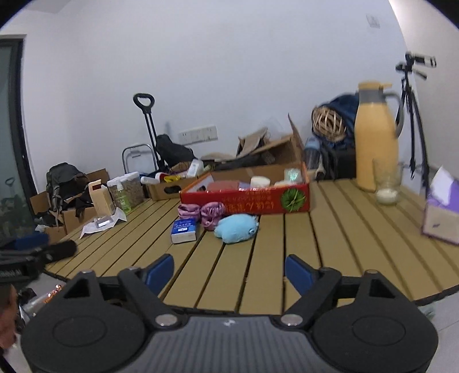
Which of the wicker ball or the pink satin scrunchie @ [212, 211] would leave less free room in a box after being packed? The wicker ball
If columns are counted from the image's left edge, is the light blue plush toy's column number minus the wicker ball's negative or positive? Negative
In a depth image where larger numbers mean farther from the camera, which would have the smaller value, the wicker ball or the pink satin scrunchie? The pink satin scrunchie
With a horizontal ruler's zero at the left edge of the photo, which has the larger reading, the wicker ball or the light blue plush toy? The wicker ball
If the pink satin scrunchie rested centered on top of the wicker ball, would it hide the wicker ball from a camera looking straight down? No
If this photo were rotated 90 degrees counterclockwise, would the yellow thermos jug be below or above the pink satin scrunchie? Above
